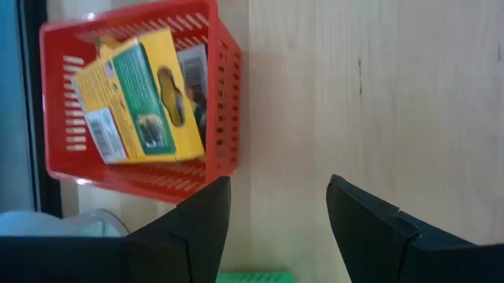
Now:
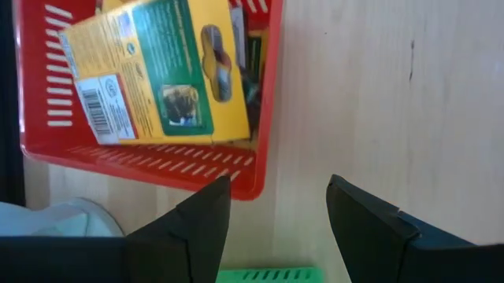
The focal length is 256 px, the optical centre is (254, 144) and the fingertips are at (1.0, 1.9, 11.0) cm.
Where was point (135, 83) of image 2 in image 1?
[121, 114]
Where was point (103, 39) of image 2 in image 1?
[98, 80]
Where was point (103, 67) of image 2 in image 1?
[100, 102]
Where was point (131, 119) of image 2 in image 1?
[122, 143]
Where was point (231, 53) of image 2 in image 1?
[181, 86]
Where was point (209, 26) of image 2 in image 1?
[164, 67]
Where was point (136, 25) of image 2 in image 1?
[116, 69]
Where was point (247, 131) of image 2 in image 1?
[202, 149]
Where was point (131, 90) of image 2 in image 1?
[119, 120]
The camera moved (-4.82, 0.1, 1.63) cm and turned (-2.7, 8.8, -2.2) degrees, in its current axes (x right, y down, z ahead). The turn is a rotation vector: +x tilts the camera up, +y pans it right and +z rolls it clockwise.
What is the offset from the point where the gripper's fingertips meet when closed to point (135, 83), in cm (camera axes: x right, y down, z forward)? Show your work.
In image 1: (121, 114)
Lens distortion: small
With the camera's turn undone = (121, 114) rotated by (2.7, -8.8, 2.2) degrees = (67, 92)
Parallax in x = 67 − 135 = -68 px
Pixels from centre = 67 − 254 = -187 px
Depth = (focal length × move right − pixels from centre × move ahead) / parallax = (256 × (-4.82) − (-187) × 1.63) / (-68) = (-1233.92 − (-304.81)) / (-68) = -929.11 / (-68) = 13.7 cm
Right of the camera = (x − centre x) × depth / focal length = (135 − 254) × 13.7 / 256 = -6.4 cm
Down from the camera = (y − centre y) × depth / focal length = (83 − 144) × 13.7 / 256 = -3.3 cm
Offset = (right, down, depth) − fingertips = (-6.4, -3.3, 13.7) − (1.0, 1.9, 11.0) = (-7.4, -5.2, 2.7) cm
Would closing now pinch that exact spot? no
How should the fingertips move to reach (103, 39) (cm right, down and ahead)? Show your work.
In image 1: (98, 80)
Lens distortion: small
With the camera's turn undone = (98, 80) rotated by (2.7, -8.8, 2.2) degrees = (38, 51)
Parallax in x = 38 − 103 = -65 px
Pixels from centre = 38 − 254 = -216 px
Depth = (focal length × move right − pixels from centre × move ahead) / parallax = (256 × (-4.82) − (-216) × 1.63) / (-65) = (-1233.92 − (-352.08)) / (-65) = -881.84 / (-65) = 13.6 cm
Right of the camera ≈ -8.2 cm
Down from the camera ≈ -5.6 cm
Offset = (right, down, depth) − fingertips = (-8.2, -5.6, 13.6) − (1.0, 1.9, 11.0) = (-9.2, -7.5, 2.6) cm
Would closing now pinch that exact spot? no
